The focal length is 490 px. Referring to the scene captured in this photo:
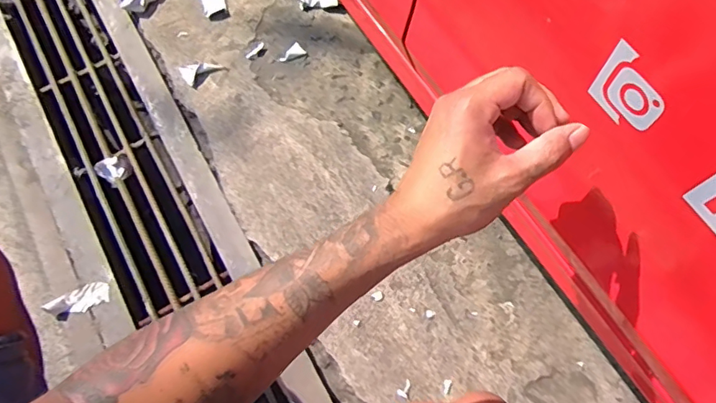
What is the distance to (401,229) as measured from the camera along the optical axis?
0.295 m

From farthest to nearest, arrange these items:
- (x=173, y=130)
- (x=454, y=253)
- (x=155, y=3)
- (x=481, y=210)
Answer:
(x=155, y=3), (x=173, y=130), (x=454, y=253), (x=481, y=210)

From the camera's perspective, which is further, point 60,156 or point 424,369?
point 60,156

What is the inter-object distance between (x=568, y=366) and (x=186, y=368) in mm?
593

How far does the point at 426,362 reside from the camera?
0.707 meters

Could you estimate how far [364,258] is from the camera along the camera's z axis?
29.8 cm

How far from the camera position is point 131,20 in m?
0.958

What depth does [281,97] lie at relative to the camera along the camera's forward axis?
0.875 m

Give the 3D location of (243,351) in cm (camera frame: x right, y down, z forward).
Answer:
(-6.8, 9.0, 30.3)

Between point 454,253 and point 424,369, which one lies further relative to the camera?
point 454,253

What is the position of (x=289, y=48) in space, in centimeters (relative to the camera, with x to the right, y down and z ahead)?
(-12.5, -28.7, 92.2)

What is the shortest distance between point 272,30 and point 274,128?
0.224 metres

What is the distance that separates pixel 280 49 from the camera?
0.926 m

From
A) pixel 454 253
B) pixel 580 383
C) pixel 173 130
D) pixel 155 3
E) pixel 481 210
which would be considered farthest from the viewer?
pixel 155 3

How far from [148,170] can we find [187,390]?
2.205 ft

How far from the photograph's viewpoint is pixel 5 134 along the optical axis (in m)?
0.881

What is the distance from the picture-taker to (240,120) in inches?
34.14

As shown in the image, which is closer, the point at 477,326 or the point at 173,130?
the point at 477,326

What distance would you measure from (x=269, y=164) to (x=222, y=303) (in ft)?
1.769

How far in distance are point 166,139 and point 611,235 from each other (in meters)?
0.739

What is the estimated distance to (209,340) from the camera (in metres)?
0.301

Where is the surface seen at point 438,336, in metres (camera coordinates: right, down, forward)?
(0.118, 0.197, 0.722)

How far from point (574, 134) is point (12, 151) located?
0.932 meters
